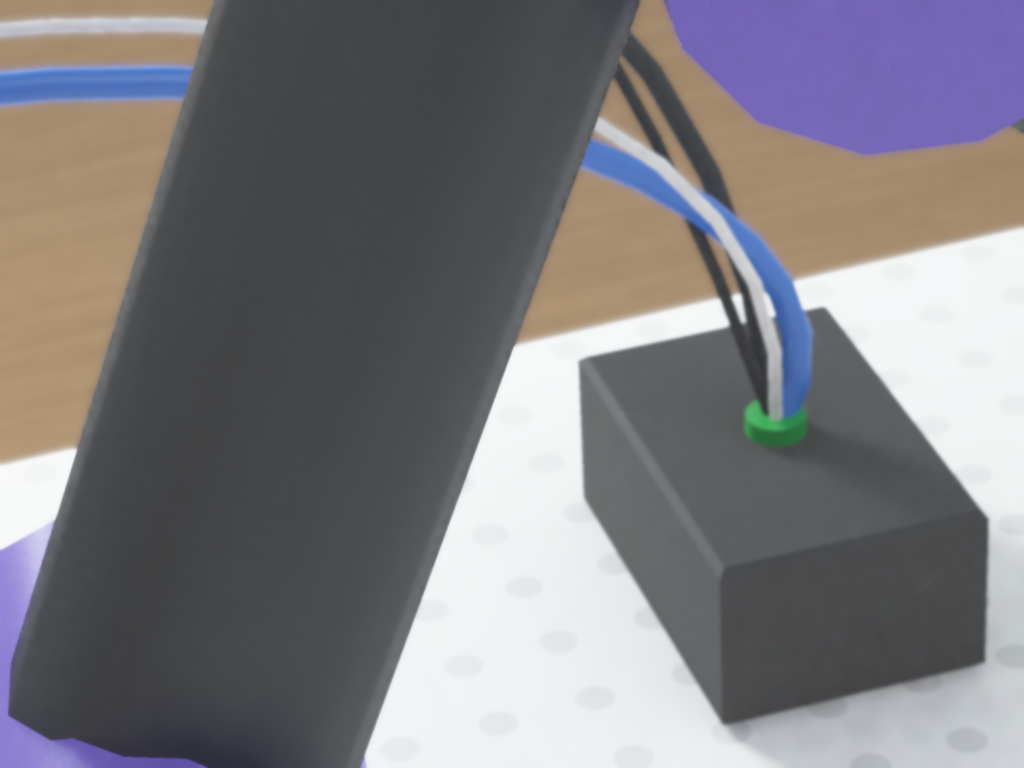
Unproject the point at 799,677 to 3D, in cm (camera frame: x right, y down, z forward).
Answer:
(7.1, 7.2, 95.4)

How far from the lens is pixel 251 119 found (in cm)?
62.2

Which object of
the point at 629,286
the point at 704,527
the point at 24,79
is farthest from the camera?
the point at 629,286

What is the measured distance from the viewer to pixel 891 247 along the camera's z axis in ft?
7.790

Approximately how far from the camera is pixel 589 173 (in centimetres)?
246.7

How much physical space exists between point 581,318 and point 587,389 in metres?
1.310

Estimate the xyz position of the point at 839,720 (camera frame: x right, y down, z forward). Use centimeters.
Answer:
(8.1, 8.3, 95.7)

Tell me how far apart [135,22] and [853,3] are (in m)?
0.247

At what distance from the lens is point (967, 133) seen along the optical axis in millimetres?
628

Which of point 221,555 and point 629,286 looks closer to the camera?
point 221,555

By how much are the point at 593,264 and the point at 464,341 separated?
1.734 meters

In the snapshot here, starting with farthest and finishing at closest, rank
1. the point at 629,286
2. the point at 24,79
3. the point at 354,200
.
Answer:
the point at 629,286
the point at 24,79
the point at 354,200

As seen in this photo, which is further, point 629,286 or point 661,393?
point 629,286

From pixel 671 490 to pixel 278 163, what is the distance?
0.352 m

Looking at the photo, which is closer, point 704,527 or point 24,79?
point 24,79

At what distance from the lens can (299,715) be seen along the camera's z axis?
673 mm

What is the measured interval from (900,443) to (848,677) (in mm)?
61

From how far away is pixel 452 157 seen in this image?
0.617m

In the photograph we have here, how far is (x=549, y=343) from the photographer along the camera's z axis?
3.639 feet

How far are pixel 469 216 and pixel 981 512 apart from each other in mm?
349

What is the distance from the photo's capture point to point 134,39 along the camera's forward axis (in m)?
2.650

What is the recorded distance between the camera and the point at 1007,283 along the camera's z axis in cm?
112.6

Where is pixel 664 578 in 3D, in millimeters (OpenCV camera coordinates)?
(38, 49, 977)
